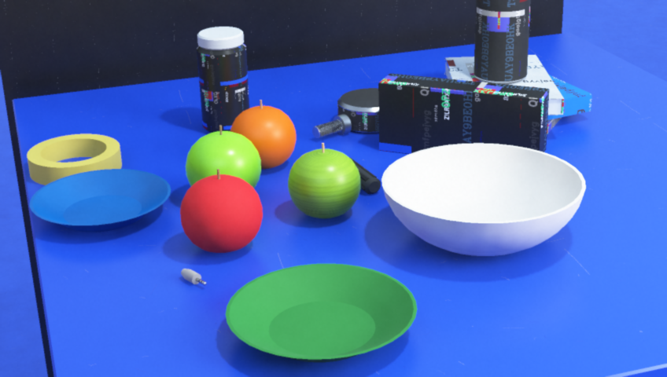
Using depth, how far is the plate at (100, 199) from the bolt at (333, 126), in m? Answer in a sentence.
My estimate is 0.31m.
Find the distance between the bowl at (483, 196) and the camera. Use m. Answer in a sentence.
It's about 1.16m away.
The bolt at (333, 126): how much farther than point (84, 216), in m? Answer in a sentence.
It's 0.19m farther away.
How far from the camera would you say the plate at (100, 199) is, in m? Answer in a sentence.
The depth is 1.20m.
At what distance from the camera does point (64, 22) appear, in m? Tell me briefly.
Approximately 1.57m.
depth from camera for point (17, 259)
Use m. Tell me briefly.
About 3.12m from the camera.
